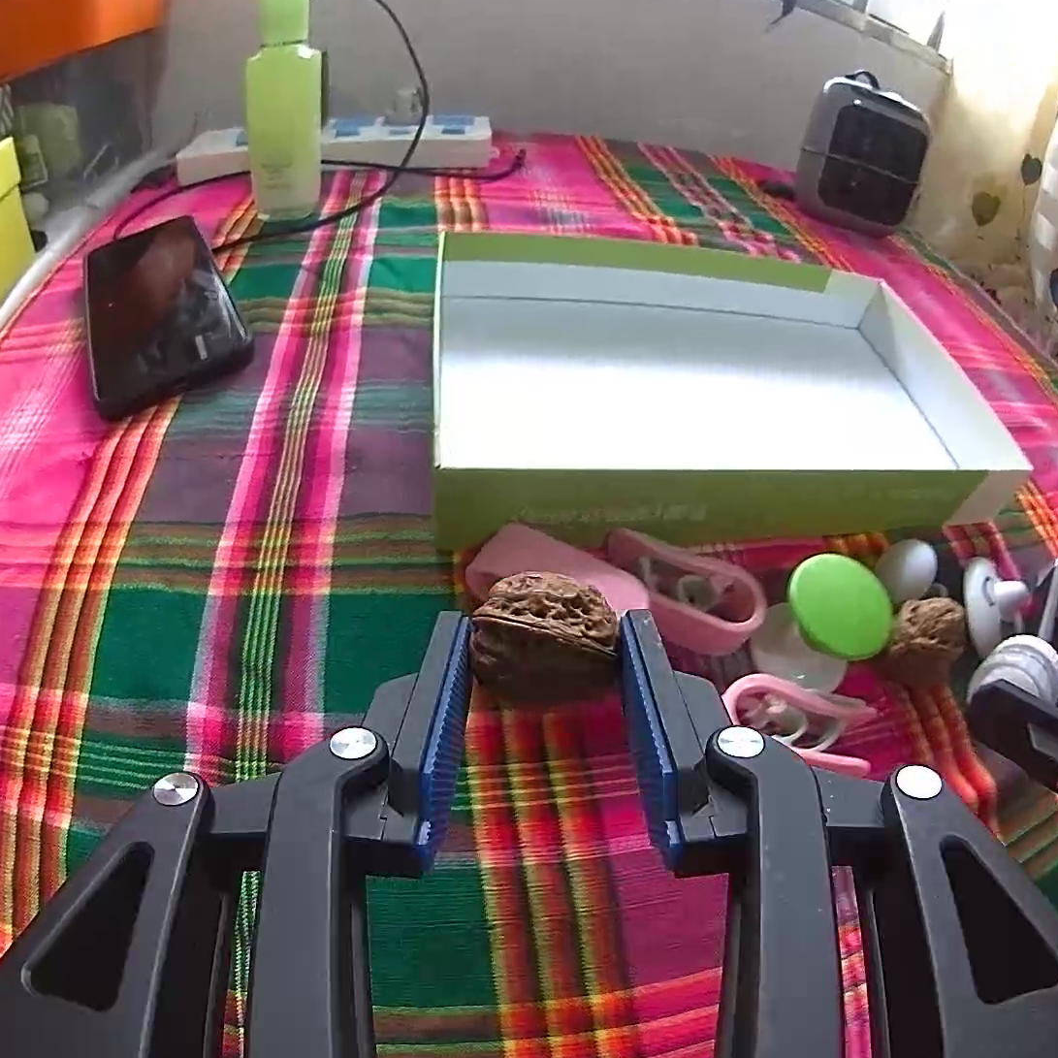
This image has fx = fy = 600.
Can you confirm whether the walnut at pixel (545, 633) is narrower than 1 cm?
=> no
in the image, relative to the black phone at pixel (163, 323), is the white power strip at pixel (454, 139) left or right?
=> right
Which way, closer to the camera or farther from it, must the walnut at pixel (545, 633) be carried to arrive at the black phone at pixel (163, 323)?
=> farther
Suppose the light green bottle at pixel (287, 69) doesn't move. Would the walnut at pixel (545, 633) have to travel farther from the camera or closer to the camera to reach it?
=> farther
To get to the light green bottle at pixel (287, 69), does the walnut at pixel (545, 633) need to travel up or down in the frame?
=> up
